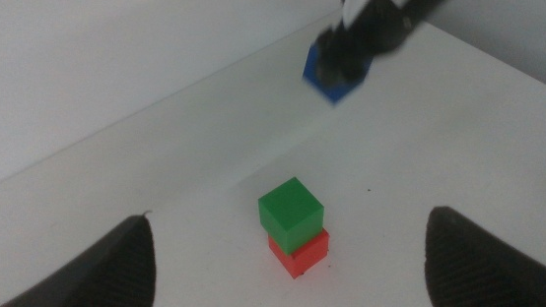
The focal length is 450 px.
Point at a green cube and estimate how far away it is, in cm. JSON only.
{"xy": [291, 209], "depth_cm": 45.2}
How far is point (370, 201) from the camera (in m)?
0.575
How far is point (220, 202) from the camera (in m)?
0.589
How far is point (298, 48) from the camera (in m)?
0.793
